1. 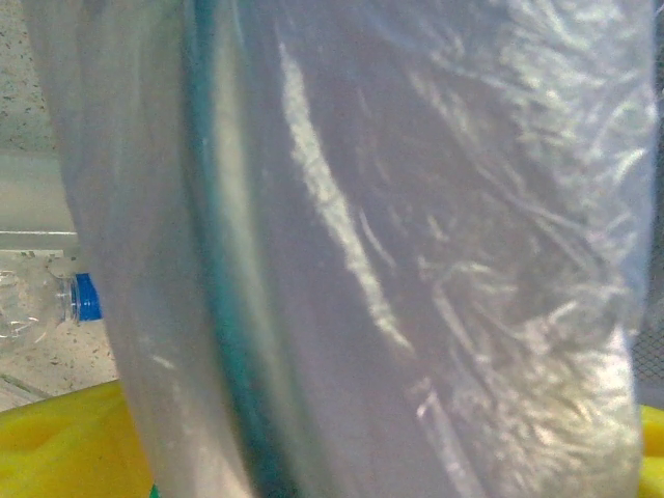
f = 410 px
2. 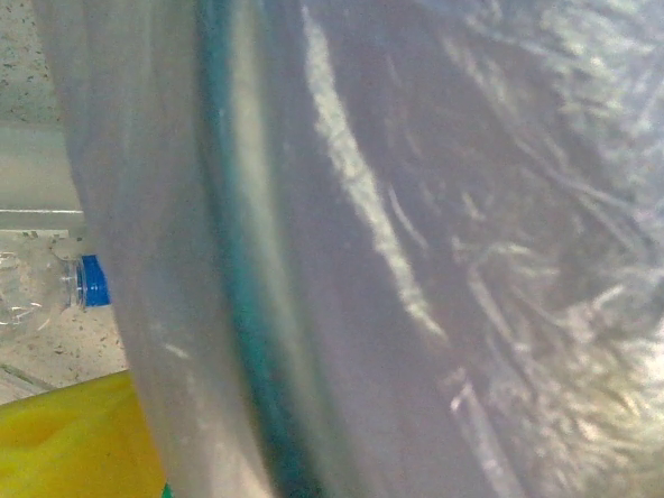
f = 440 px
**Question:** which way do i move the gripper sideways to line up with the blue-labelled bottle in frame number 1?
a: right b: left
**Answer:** b

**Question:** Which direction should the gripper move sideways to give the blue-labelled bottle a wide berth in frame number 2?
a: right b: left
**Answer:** a

